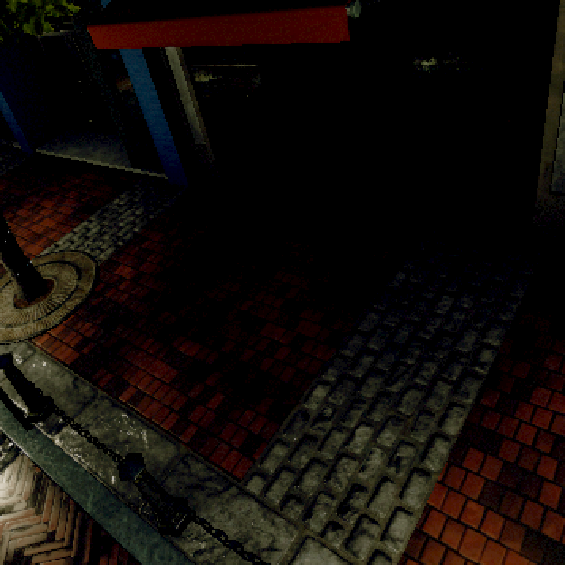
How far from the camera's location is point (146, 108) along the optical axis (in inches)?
292

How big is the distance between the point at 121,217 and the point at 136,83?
2.09m

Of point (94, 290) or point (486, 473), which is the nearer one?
point (486, 473)

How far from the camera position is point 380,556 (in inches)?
146

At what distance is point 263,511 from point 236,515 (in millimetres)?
213

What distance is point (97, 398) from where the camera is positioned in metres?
5.16

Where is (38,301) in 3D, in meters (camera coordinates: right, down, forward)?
(-3.32, 0.25, 6.55)

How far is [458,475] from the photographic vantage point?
4055mm

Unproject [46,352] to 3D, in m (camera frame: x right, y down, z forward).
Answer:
(-2.84, 0.82, 5.85)

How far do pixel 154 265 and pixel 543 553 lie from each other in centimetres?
503

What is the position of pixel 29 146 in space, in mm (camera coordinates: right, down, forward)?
(-5704, -3055, 10595)

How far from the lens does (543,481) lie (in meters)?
3.94

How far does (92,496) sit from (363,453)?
2321 millimetres

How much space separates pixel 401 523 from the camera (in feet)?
12.6

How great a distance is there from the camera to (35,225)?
8225 mm

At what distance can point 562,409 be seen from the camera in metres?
4.31

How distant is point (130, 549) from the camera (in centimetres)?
397

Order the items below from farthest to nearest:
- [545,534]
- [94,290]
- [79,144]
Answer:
[79,144] > [94,290] > [545,534]

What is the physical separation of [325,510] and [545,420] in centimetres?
185

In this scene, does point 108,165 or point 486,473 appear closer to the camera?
point 486,473

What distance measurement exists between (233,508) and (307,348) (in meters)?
1.68

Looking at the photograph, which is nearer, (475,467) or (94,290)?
(475,467)

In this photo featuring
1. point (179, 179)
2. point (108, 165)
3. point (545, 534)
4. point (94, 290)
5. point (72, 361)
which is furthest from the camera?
point (108, 165)
